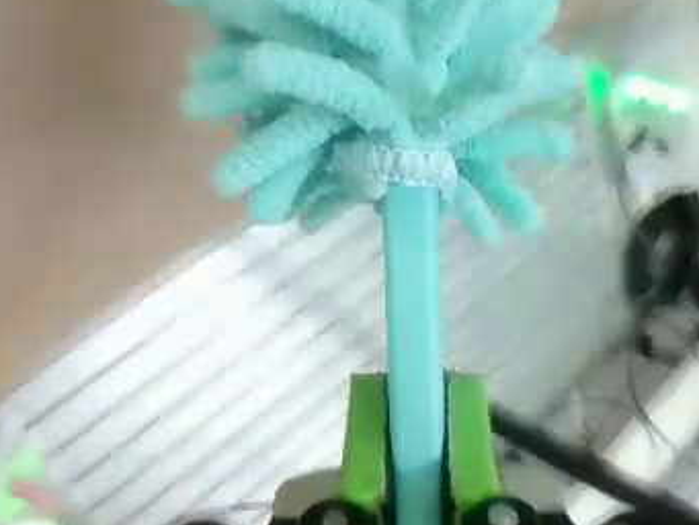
Distance (the spot at (x=316, y=85), the handle at (x=410, y=322)): 0.044 m
nearer of the spot at (x=115, y=27) and the spot at (x=316, y=85): the spot at (x=316, y=85)
Euclidean the spot at (x=667, y=31)–the spot at (x=581, y=136): 0.146 m
camera range to the handle at (x=410, y=322): 0.128 m
